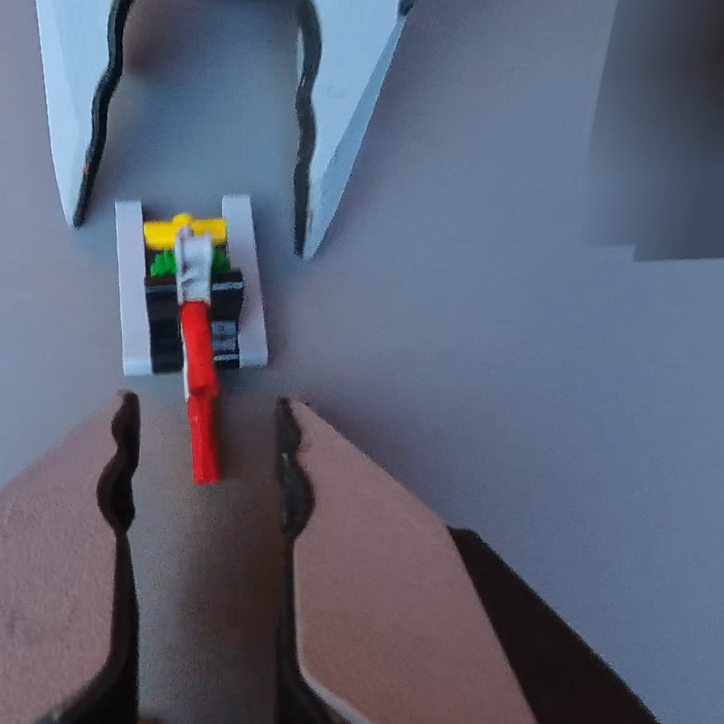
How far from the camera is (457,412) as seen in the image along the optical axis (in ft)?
0.659

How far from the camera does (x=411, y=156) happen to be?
0.799ft

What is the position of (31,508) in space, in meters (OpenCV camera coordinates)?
(-0.050, 0.022, 0.086)

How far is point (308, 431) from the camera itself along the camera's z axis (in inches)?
4.62

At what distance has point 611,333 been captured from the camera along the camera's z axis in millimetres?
234

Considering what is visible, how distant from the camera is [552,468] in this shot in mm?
203

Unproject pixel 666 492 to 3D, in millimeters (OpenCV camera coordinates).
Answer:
(86, 42, 211)

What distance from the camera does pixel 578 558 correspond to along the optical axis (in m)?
0.191

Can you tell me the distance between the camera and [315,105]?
0.185 metres

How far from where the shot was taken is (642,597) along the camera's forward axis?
0.630 ft

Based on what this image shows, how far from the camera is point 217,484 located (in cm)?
16.5
